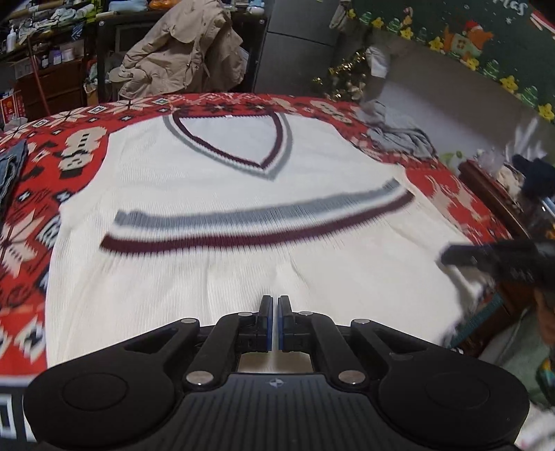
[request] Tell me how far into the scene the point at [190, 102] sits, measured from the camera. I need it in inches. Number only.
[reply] 16.5
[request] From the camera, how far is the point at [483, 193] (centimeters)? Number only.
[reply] 57.7
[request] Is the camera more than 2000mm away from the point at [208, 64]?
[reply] no
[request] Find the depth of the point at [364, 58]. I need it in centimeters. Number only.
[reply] 113.9
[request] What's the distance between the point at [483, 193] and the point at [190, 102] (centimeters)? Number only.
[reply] 80.4
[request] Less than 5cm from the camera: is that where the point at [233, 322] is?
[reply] no
